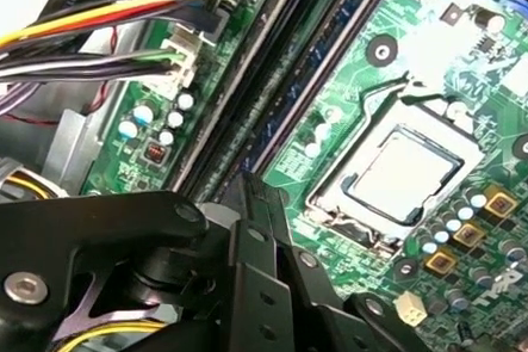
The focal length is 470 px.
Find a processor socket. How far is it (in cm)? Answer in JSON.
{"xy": [411, 154], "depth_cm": 19.4}
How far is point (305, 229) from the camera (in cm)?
22.6
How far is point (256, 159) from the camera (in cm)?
19.8
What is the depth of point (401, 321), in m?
0.119
